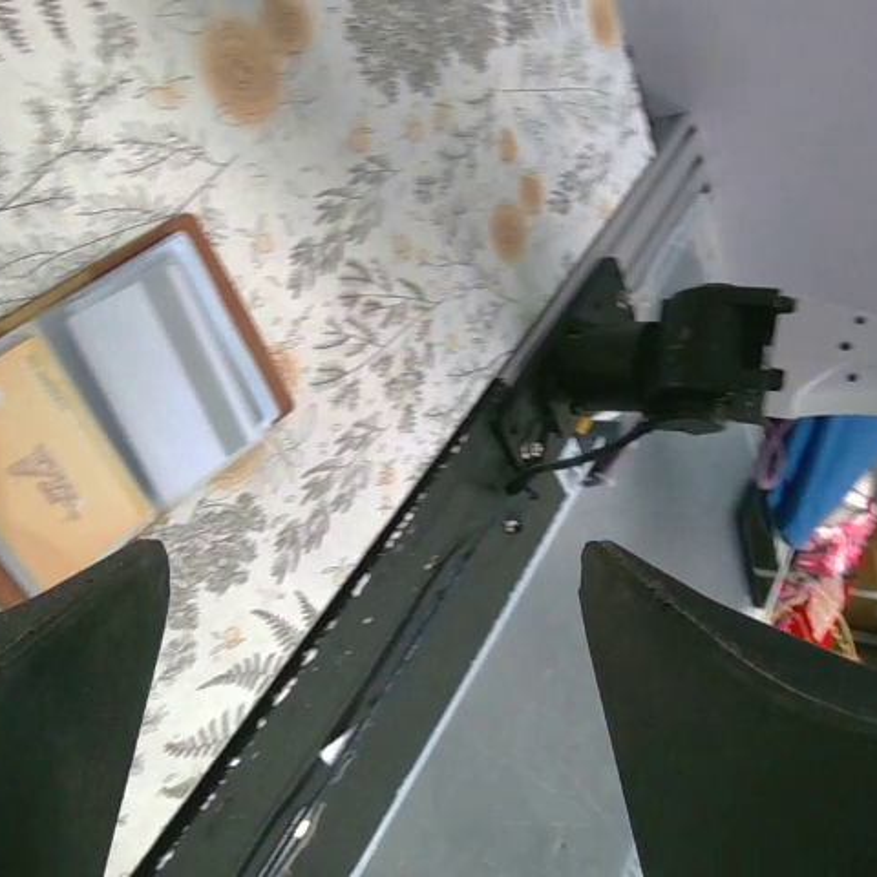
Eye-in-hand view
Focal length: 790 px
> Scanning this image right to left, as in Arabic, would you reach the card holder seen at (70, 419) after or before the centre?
after
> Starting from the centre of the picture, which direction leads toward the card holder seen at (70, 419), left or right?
left
